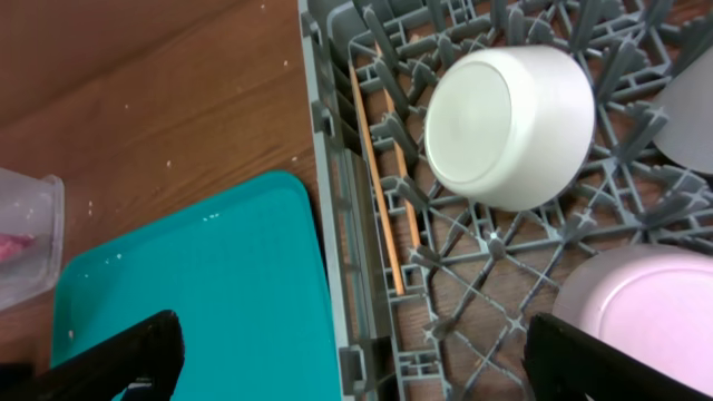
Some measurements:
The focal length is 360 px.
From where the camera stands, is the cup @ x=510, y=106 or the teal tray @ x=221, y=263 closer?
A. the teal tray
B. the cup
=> B
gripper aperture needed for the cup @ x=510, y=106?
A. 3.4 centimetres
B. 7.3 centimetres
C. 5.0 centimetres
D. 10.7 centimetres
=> D
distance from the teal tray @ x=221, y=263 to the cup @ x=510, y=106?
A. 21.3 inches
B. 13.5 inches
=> B
